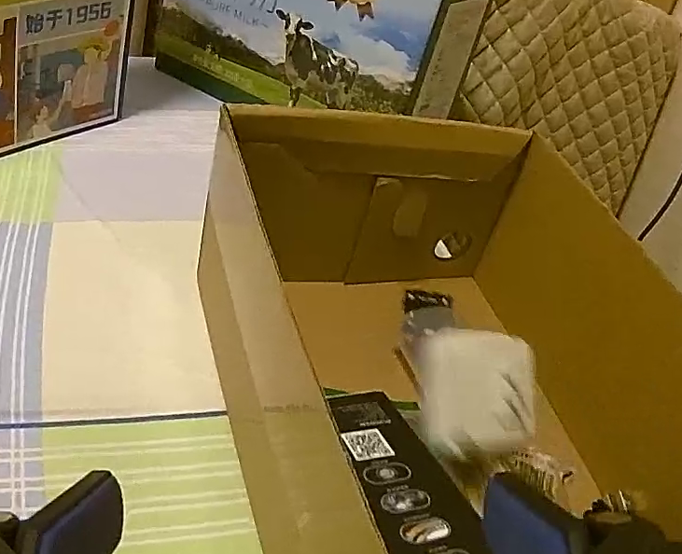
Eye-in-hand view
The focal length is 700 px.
Need depth of pixel (x=382, y=78) from the camera. In inches, please. No need to be exact. 21 inches
Tell me if pixel (x=507, y=232) is farther away than pixel (x=38, y=400). Answer yes or no. yes
How far does the camera sit from pixel (x=43, y=6) (inches)? No need to be exact. 17 inches
Who's closer to the camera, pixel (x=173, y=451) or pixel (x=416, y=76)? pixel (x=173, y=451)
Pixel (x=69, y=68) is how far from the camera (inches)? No need to be exact. 19 inches
